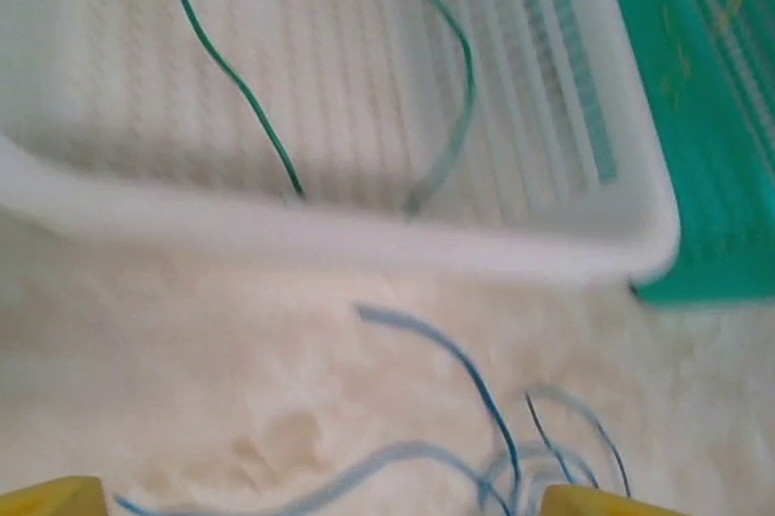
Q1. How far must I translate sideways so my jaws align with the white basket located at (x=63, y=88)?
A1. 10.4 centimeters to the left

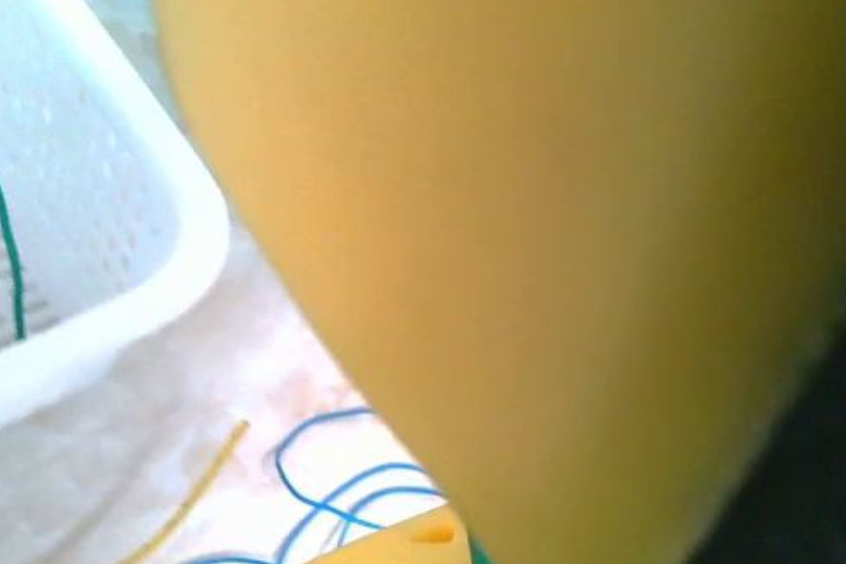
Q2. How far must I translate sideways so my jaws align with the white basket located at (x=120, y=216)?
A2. 12.8 centimeters to the left

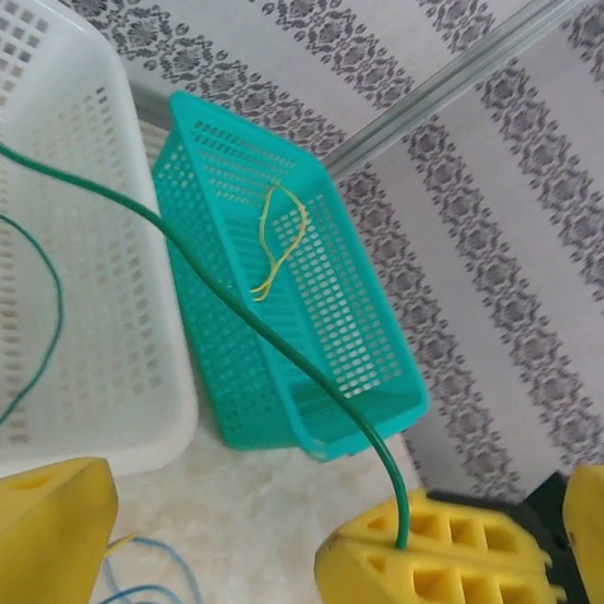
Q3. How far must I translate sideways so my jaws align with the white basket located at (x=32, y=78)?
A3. 24.1 centimeters to the left

